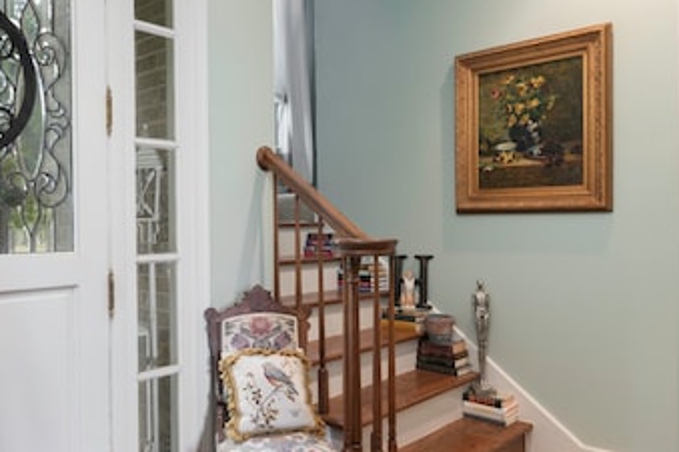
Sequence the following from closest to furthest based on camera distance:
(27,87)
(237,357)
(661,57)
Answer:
(27,87) → (237,357) → (661,57)

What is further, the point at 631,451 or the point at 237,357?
the point at 631,451

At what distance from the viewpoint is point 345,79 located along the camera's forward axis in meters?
3.81

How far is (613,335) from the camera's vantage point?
2.90 metres

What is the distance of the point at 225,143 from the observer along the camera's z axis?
91.5 inches

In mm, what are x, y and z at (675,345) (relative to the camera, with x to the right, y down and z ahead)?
(1441, 523, 2764)

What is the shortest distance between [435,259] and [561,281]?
67 centimetres

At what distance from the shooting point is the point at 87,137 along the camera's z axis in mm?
1826

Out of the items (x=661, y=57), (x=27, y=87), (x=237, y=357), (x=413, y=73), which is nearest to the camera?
(x=27, y=87)

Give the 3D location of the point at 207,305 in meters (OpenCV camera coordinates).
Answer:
(-0.54, 0.32, 2.25)

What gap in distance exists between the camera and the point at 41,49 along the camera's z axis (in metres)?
1.73

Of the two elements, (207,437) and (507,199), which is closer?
(207,437)

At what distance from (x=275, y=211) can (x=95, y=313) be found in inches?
36.7

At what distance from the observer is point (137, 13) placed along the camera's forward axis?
2.04m

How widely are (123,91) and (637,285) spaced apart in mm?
2412

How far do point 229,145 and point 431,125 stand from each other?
4.85 feet

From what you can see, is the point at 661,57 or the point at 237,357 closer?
the point at 237,357

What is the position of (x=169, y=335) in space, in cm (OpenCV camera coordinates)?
(-67, 43, 214)

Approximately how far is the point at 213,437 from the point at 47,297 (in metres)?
0.92

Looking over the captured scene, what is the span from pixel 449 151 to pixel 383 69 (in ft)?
2.28

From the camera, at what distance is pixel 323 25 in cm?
399

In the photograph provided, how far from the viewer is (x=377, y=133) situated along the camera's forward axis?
3.64m

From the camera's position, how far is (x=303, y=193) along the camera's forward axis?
7.60 feet
